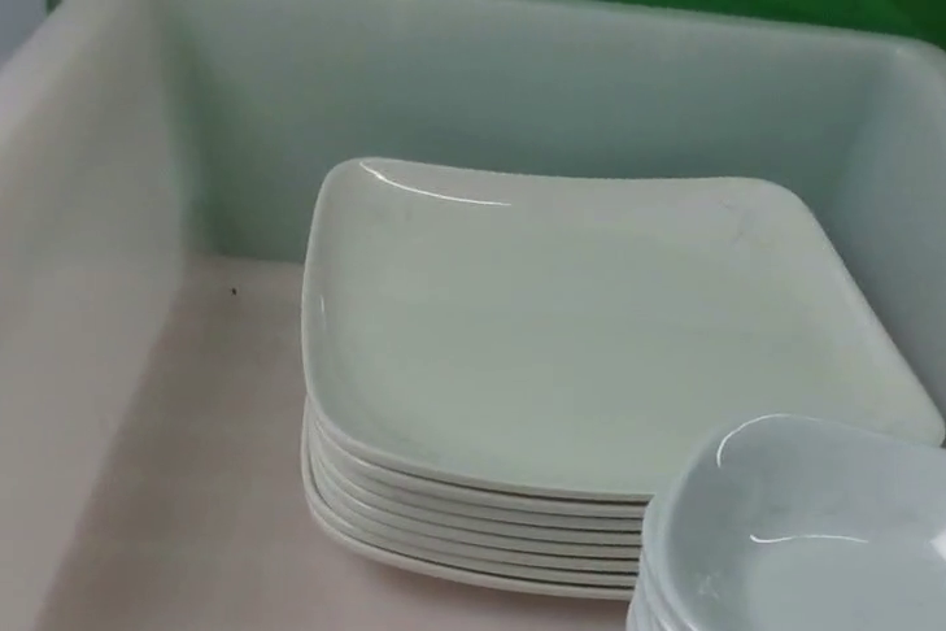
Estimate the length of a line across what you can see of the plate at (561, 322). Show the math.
Real span ≈ 23.9 cm
Edge pixels: (302, 320), (899, 351)
Span in the image = √((899 - 302)² + (351 - 320)²) = 598 px
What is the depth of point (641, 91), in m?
0.57
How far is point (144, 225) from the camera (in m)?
0.52
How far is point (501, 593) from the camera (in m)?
0.45
